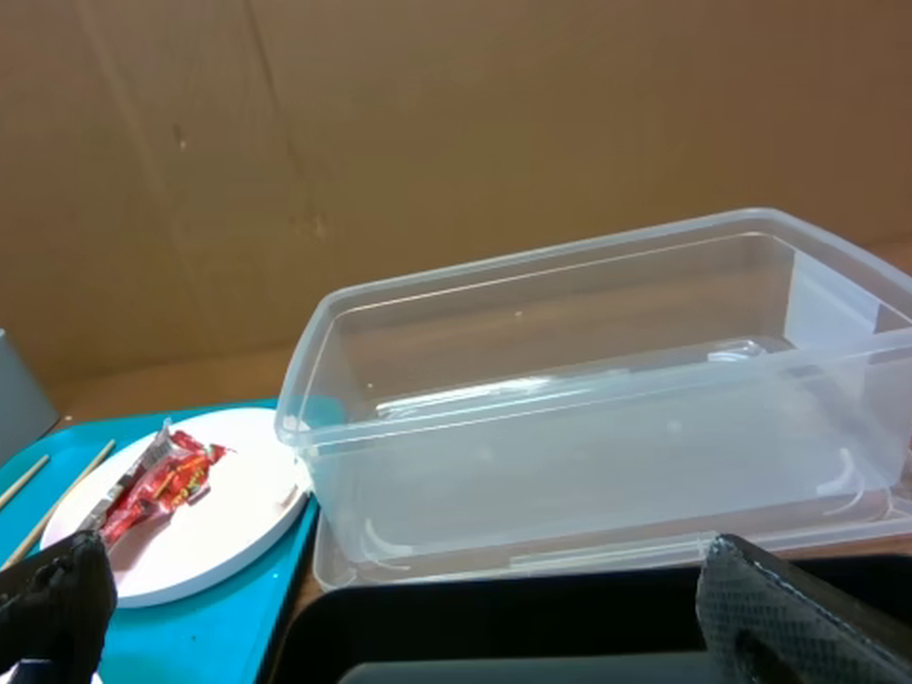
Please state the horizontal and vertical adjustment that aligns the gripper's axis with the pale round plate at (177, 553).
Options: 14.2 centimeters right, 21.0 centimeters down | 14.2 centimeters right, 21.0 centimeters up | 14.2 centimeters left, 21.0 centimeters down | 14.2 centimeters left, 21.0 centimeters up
14.2 centimeters left, 21.0 centimeters down
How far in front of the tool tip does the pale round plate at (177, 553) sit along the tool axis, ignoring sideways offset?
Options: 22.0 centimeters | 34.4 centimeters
22.0 centimeters
